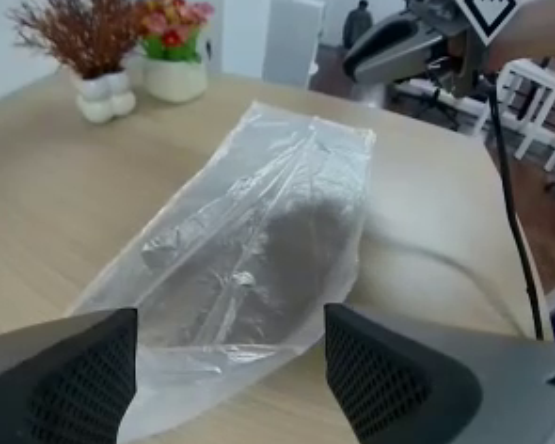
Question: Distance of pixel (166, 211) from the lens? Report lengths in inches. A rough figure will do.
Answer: 12 in

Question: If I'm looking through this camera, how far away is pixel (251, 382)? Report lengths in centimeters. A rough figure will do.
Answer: 21 cm

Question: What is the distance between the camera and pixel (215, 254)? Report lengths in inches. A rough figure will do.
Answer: 11 in

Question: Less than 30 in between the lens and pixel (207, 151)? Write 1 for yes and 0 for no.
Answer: 1

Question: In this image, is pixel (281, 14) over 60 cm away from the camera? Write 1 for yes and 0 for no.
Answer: 1

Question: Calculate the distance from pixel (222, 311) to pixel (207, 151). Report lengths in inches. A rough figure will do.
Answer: 9 in

